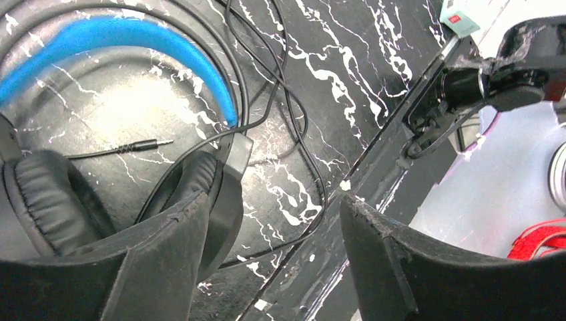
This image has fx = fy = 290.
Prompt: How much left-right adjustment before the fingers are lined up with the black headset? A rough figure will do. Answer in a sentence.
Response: The horizontal offset in the image from the tool tip to the black headset is 108 mm left.

